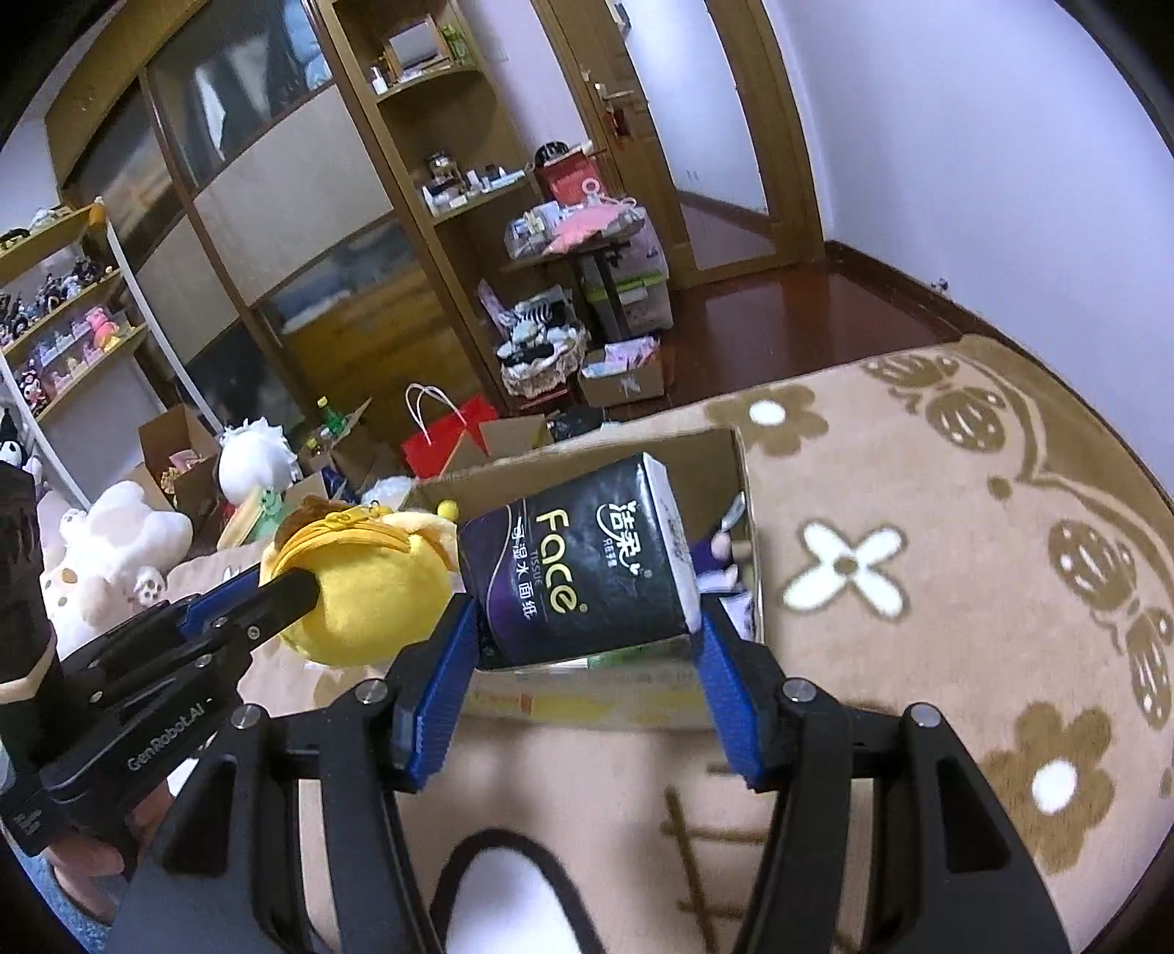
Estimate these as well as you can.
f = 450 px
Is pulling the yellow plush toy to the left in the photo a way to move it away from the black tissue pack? yes
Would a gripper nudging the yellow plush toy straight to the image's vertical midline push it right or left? right
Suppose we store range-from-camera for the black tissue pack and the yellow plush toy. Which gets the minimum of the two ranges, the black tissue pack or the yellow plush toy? the black tissue pack
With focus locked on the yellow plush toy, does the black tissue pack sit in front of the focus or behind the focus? in front of the focus
